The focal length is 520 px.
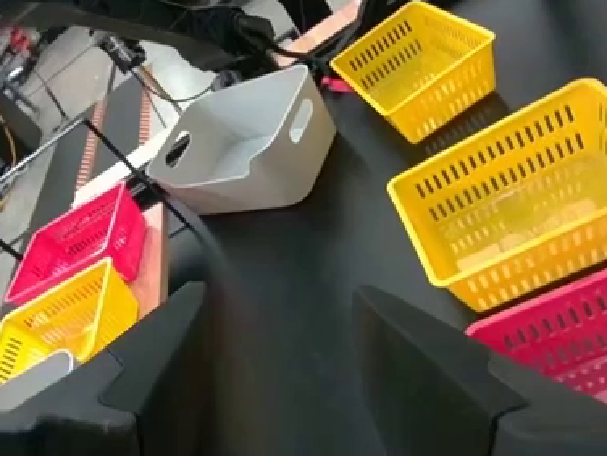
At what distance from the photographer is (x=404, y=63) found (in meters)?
0.60

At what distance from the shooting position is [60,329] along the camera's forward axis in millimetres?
512

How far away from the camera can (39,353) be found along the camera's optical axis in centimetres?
52.0

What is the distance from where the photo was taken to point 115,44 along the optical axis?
104.8 centimetres

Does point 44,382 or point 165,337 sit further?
point 44,382

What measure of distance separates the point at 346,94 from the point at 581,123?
0.987 ft

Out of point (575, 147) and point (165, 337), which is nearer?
point (165, 337)

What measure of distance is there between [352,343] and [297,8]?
83.3 cm

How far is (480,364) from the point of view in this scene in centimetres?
7.4

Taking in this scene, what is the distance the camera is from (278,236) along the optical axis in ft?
1.75

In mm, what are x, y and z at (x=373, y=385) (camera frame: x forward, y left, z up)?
(96, -12, -28)

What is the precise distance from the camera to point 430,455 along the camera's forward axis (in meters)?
0.08

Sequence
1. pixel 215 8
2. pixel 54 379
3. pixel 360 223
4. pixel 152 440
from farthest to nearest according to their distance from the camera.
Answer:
pixel 215 8, pixel 360 223, pixel 54 379, pixel 152 440

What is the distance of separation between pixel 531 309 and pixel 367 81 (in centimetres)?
37.4

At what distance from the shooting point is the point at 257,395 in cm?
41.9

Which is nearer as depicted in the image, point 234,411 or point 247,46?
point 234,411

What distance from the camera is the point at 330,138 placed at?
0.58m

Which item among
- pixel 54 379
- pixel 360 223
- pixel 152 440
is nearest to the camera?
pixel 152 440

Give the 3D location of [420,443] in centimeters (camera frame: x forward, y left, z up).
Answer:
(7.9, -1.7, -3.1)

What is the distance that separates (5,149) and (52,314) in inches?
165.68

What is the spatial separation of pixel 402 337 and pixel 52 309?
0.50 metres

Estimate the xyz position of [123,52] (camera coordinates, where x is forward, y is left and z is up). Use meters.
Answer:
(1.092, 0.394, 0.384)

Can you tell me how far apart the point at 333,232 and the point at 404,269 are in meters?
0.09
